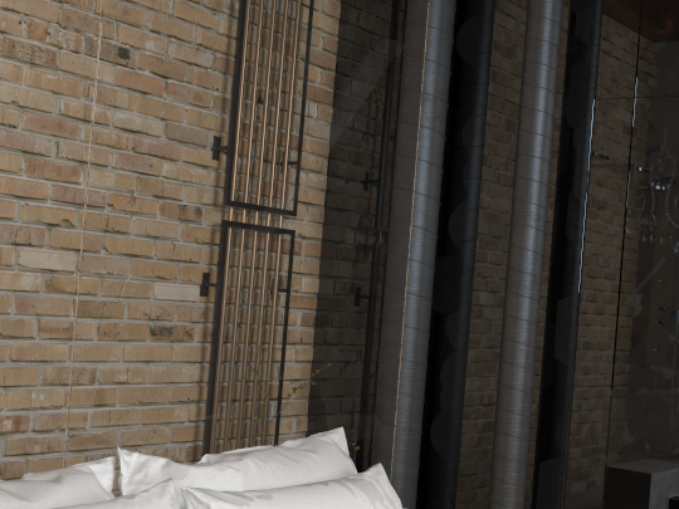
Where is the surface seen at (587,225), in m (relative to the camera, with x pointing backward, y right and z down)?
(-4.33, 0.95, -0.11)

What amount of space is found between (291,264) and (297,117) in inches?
16.7

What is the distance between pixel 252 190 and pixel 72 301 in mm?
692

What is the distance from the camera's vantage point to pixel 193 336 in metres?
2.91

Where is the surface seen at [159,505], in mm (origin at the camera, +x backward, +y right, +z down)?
(-2147, -351, 490)

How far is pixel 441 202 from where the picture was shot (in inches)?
186

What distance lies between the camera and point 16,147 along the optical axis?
2.43m

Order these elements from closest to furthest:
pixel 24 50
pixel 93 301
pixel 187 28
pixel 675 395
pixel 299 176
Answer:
pixel 24 50
pixel 93 301
pixel 187 28
pixel 299 176
pixel 675 395

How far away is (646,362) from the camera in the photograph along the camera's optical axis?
415 cm

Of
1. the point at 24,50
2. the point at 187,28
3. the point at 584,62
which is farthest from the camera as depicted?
the point at 584,62

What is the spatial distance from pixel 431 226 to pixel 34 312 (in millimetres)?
2314

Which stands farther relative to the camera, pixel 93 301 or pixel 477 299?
pixel 477 299

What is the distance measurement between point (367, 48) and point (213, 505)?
1687 mm

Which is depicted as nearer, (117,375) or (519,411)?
(117,375)

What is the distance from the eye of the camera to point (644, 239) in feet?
13.8

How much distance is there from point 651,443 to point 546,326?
23.3 inches

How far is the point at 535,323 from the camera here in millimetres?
4219

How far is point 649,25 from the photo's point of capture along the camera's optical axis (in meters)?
4.25

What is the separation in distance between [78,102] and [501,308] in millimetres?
2389

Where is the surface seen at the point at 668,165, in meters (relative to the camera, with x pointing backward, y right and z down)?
(-4.17, 1.20, -0.33)

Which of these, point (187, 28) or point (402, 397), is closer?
point (187, 28)

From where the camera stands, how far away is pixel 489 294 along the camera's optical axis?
14.9 feet

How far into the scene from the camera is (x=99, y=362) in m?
2.65
